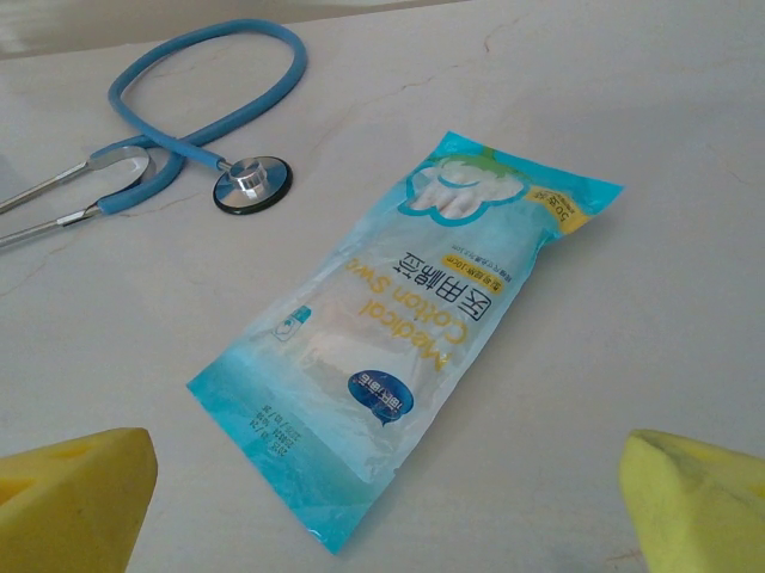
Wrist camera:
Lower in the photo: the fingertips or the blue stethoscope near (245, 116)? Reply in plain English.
The fingertips are lower in the photo.
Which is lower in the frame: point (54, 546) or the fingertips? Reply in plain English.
In the frame, point (54, 546) appears lower than the fingertips.
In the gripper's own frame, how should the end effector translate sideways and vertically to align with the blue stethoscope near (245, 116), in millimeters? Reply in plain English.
In the tool frame, pointing the fingers straight at the blue stethoscope near (245, 116) calls for a shift of 92 mm left and 34 mm up.
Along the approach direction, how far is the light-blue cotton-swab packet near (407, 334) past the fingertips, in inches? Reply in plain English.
The forward distance from the fingertips along the approach axis to the light-blue cotton-swab packet near (407, 334) is 3.1 in.
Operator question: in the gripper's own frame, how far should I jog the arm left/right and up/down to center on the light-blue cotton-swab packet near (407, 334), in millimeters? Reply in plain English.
The in-plane displacement from the gripper axis to the light-blue cotton-swab packet near (407, 334) amounts to 8 mm right and 21 mm down.
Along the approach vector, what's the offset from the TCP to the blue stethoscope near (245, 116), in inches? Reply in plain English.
The remaining forward travel before the fingers are even with the blue stethoscope near (245, 116) is 10.0 in.
